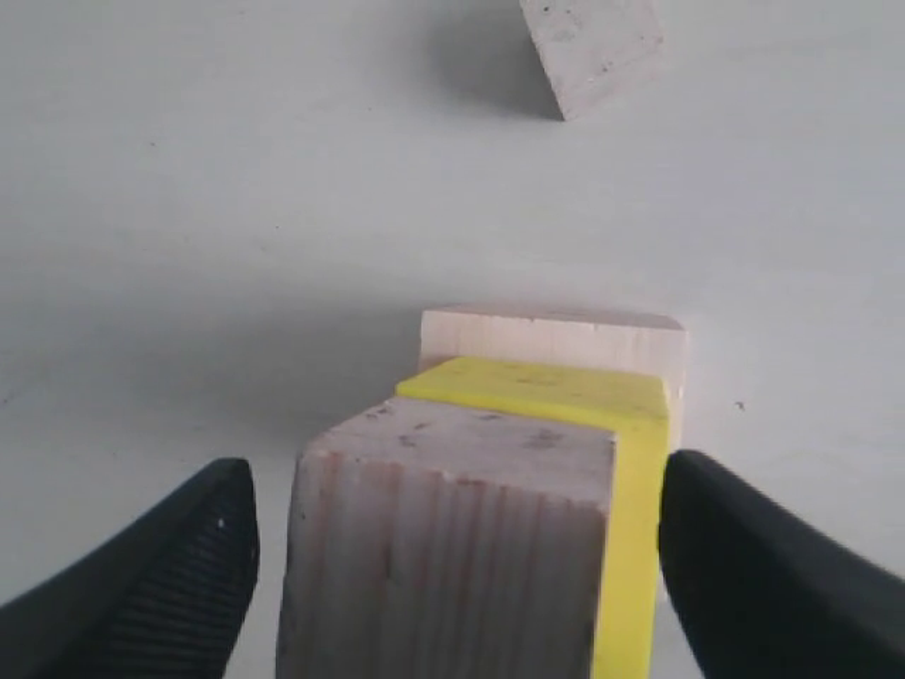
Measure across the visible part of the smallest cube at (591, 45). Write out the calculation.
Real span ≈ 4.1 cm
Endpoints: (540, 62), (660, 23)
Span in pixels = √((660 − 540)² + (62 − 23)²) = 126 px
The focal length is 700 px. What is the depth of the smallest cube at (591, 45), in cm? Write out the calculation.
Depth = focal length × real span ÷ span in pixels = 700 × 4.1 ÷ 126 = 22.8 cm
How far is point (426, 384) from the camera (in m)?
0.165
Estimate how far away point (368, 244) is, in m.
0.307
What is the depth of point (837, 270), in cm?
26.0
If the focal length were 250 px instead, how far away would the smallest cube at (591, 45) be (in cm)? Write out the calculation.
Depth = focal length × real span ÷ span in pixels = 250 × 4.1 ÷ 126 = 8.1 cm
